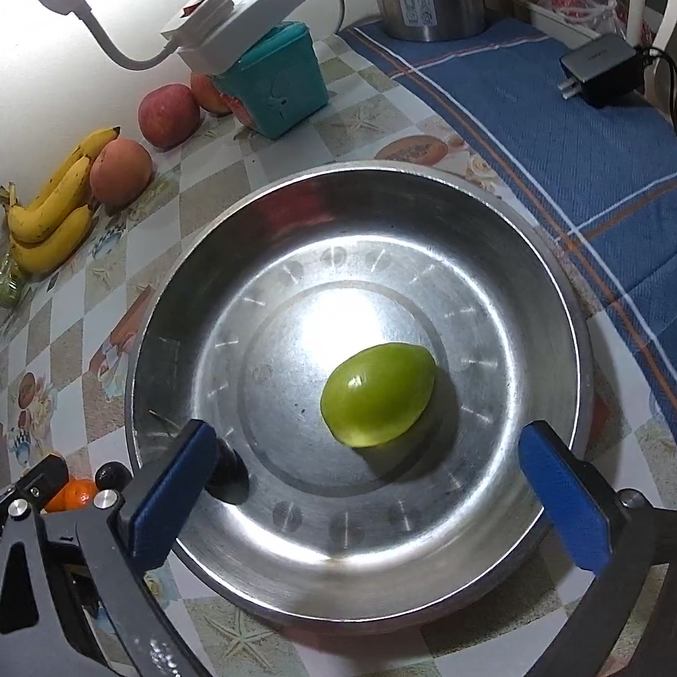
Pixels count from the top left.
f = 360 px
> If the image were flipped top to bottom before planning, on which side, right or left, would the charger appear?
right
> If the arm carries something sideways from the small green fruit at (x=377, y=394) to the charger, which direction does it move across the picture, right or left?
right
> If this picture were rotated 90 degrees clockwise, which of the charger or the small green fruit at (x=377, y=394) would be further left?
the small green fruit
